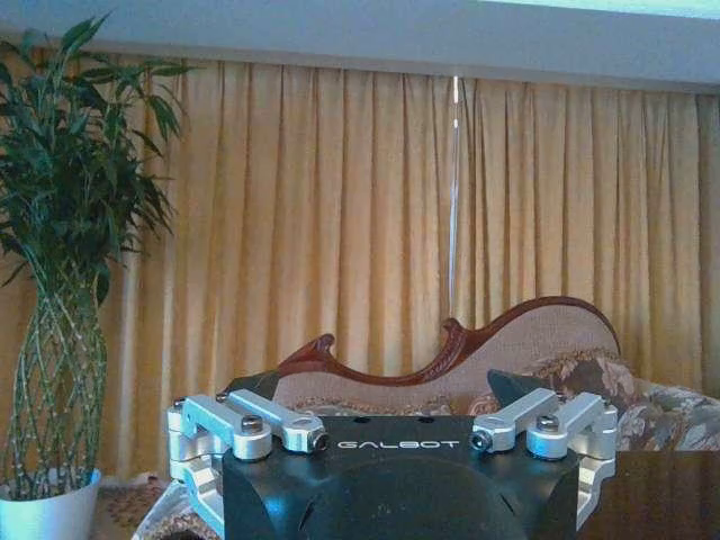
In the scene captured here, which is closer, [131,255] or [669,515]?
[669,515]

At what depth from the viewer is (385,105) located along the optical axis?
253.2 centimetres

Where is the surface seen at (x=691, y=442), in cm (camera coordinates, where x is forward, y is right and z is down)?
(132.2, 99.1, 50.2)

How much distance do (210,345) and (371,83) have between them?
1.73m

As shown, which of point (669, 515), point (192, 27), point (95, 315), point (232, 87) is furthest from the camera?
point (232, 87)

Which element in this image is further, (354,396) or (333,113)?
(333,113)

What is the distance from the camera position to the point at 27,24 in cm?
201.7

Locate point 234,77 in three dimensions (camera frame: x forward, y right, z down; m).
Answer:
(2.450, -0.709, -1.107)

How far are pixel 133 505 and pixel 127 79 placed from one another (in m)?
1.98

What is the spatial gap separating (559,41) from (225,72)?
1730mm

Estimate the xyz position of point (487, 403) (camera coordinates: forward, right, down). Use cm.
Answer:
(171.5, 48.8, 49.5)

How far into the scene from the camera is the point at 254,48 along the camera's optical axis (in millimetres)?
2258

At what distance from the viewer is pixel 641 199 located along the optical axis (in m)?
2.68

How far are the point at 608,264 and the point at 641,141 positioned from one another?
2.621ft

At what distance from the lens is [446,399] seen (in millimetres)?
1774

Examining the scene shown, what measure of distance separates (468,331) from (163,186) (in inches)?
69.20

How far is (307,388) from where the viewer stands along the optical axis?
5.999 ft

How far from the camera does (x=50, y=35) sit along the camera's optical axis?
2.09 metres

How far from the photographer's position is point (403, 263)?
2506 millimetres

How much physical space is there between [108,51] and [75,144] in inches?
39.13

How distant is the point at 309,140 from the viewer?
2.48 metres

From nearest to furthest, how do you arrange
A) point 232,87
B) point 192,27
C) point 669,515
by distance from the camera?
point 669,515 → point 192,27 → point 232,87

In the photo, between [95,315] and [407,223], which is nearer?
[95,315]
